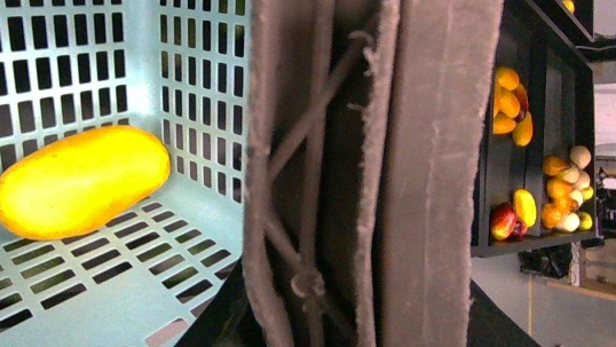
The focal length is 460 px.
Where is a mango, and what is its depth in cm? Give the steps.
Location: (60, 194)
Edges: (60, 139), (102, 224)
Span in the image = √((102 − 60)² + (224 − 139)²) = 95 px
True span ≈ 6.1 cm
Distance from the camera = focal length × true span / span in the image = 460 × 6.1 / 95 = 29.5 cm
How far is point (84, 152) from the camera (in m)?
0.287
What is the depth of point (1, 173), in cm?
29.3
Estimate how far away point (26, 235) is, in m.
0.270
